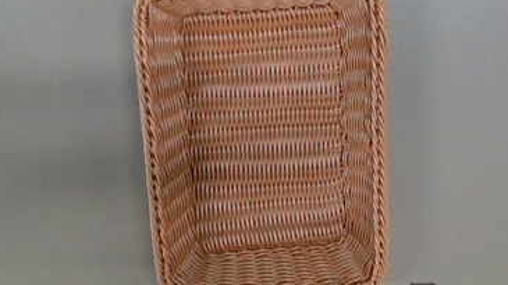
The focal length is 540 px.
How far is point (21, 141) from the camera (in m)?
0.596
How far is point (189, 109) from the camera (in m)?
0.592
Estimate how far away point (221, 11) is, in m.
0.571
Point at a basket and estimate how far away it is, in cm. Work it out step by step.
Location: (260, 70)
Opposite edges: (145, 145), (384, 132)
Size in the image = sqrt((384 - 145)^2 + (145 - 132)^2) = 239 px
Physical size ≈ 24.0 cm
Depth = focal length * physical size / size in the image = 540 * 24.0 / 239 = 54.2 cm
